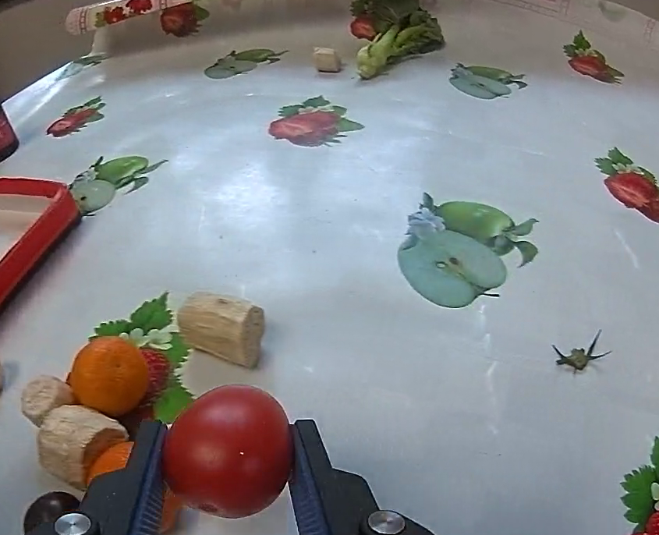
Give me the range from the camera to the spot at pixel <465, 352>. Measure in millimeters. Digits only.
214
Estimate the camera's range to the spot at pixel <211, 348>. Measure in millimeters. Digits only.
207
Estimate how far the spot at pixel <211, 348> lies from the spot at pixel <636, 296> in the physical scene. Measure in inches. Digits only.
9.2
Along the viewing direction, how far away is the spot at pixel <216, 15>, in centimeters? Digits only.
57.0
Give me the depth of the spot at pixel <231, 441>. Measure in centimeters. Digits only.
9.9
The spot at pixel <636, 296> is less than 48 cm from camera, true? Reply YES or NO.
YES
